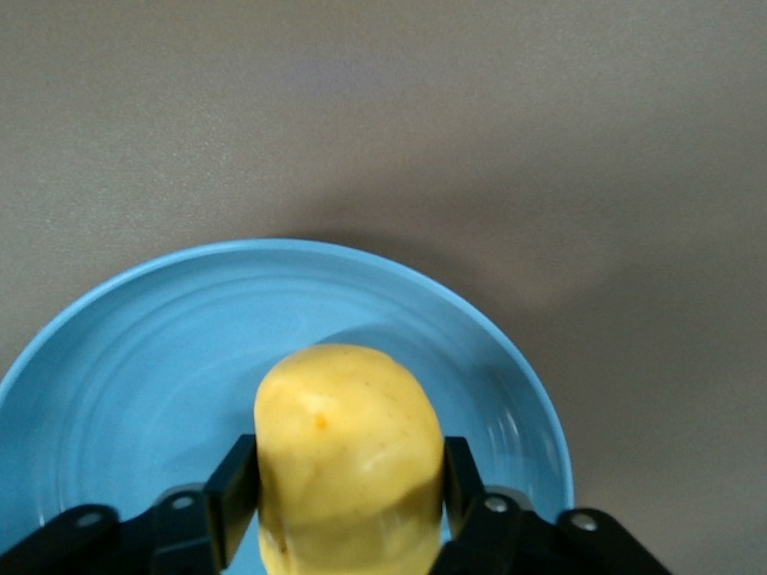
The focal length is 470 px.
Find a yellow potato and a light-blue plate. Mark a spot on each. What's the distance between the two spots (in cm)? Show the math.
Yellow potato: pixel (348, 437), depth ≈ 12.9 cm
Light-blue plate: pixel (144, 359), depth ≈ 15.9 cm
Difference in the image plane ≈ 7.5 cm
Depth difference = 15.9 - 12.9 = 3.0 cm
Straight-line distance = √(difference in the image plane² + depth difference²) = √(7.5² + 3.0²) = 8.1 cm
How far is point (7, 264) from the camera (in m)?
0.157
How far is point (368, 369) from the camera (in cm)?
14.0
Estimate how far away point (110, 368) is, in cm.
15.7
